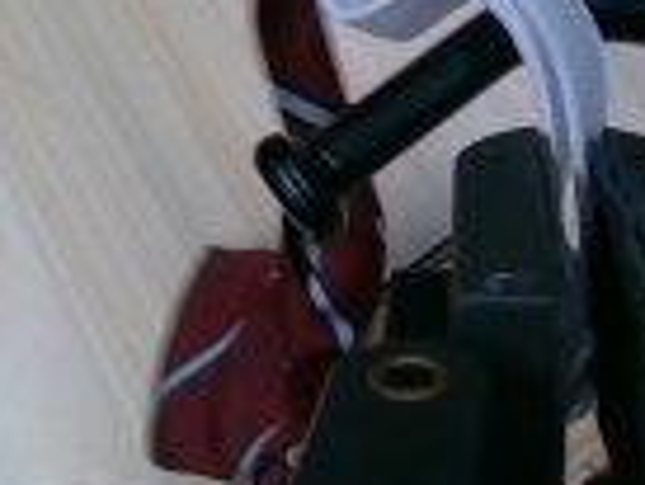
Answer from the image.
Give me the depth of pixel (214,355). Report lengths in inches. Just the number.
10.7
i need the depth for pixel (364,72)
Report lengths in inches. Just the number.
12.1
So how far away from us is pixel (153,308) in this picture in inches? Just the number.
11.9
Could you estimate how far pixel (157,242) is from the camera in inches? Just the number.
12.0
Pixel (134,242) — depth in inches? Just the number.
12.1
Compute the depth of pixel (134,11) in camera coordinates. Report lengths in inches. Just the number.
12.6
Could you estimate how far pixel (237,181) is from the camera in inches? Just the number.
12.1
